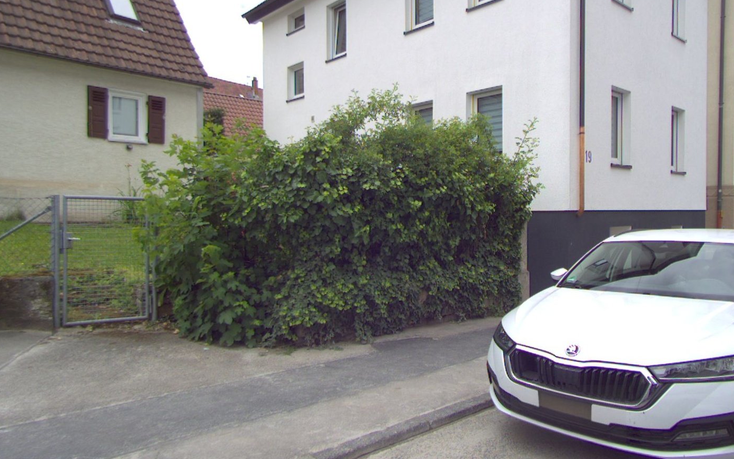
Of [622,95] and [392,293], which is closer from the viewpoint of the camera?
[392,293]

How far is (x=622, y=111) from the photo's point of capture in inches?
400

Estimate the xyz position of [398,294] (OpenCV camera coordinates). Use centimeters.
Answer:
(40, 78, 648)

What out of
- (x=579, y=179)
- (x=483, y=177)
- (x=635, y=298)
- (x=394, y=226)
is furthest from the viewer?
(x=579, y=179)

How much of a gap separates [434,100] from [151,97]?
7121mm

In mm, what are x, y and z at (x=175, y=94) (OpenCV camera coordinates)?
(-4942, -3345, 13407)

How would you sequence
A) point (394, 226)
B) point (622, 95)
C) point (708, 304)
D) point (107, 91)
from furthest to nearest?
point (107, 91), point (622, 95), point (394, 226), point (708, 304)

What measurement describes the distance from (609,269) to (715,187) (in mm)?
13003

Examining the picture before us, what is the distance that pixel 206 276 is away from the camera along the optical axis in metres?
5.49

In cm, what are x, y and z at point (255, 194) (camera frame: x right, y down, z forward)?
(-121, -36, 564)

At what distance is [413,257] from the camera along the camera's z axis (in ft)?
22.5

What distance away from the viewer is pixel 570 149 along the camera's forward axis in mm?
8713

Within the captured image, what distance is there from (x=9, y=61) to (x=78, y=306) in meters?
7.28

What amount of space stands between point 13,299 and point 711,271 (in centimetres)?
704

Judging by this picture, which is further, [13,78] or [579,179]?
[13,78]

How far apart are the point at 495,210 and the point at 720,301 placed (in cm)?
450

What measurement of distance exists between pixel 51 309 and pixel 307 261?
2877 mm

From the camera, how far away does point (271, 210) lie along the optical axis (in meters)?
5.56

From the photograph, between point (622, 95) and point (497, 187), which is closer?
point (497, 187)

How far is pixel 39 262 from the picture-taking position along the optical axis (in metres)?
6.51

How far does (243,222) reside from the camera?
5782 mm

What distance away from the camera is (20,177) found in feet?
36.0

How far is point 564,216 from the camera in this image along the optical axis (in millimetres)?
8688
